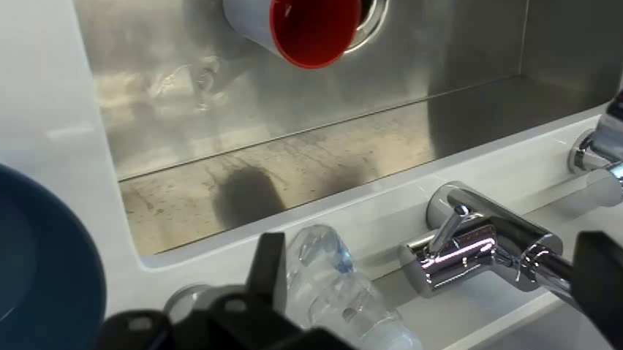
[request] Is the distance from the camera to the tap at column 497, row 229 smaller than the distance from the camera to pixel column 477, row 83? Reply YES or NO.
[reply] YES
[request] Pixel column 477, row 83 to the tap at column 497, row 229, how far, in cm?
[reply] 32.3 cm
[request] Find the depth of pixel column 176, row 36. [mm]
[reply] 488 mm
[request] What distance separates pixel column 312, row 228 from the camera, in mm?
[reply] 425 mm
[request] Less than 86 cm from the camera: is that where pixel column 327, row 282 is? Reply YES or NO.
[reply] YES
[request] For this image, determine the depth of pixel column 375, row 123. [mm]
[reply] 603 mm
